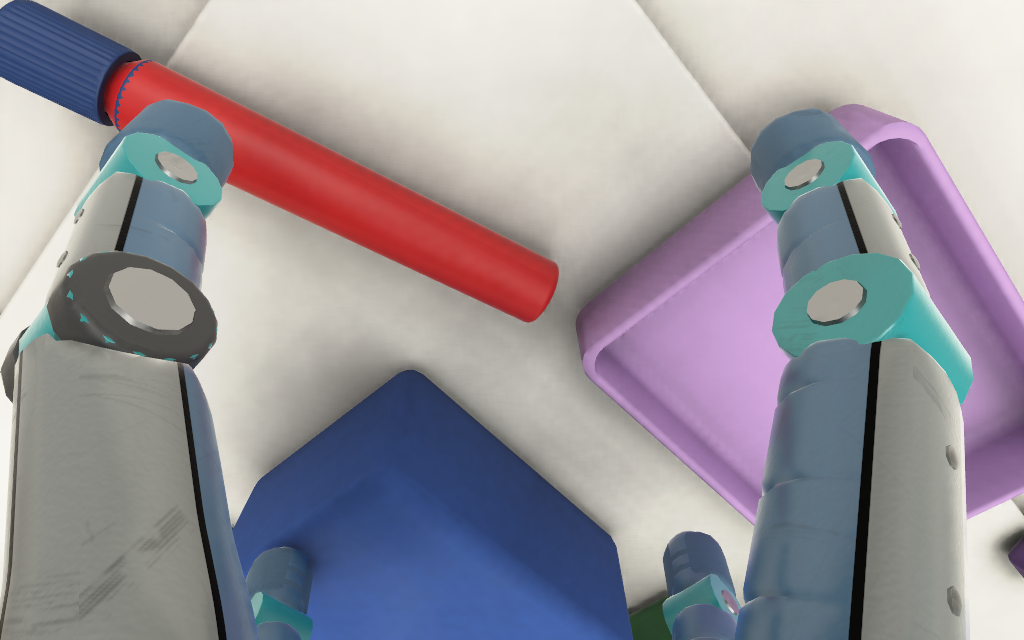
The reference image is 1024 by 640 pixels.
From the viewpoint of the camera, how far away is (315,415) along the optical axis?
0.618 ft

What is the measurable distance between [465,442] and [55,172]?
133 millimetres

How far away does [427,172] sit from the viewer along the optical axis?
147 millimetres

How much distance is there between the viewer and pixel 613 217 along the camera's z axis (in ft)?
0.50

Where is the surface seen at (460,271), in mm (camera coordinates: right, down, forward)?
(-13, -12, 141)

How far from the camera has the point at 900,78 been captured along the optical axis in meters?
0.14

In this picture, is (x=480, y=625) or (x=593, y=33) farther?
(x=480, y=625)

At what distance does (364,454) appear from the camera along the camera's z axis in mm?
149

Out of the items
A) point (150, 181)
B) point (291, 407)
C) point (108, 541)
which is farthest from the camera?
point (291, 407)

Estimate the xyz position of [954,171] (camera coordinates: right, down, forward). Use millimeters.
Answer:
(117, -39, 153)

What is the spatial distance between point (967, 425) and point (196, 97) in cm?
23.8

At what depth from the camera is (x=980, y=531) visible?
0.22 metres

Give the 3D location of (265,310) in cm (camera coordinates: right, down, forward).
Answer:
(-7.2, -0.3, 16.8)

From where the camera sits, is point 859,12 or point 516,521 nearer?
point 859,12

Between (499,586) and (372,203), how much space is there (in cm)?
10.5

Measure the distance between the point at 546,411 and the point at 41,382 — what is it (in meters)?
0.15

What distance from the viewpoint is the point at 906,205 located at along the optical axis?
146 mm

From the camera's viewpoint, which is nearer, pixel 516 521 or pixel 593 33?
pixel 593 33

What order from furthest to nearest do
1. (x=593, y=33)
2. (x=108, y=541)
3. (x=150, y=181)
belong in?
(x=593, y=33), (x=150, y=181), (x=108, y=541)

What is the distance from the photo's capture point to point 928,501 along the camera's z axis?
4.7 centimetres

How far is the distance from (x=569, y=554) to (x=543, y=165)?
119 millimetres

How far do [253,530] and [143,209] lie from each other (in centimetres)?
12.6

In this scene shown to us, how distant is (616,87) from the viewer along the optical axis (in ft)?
0.45
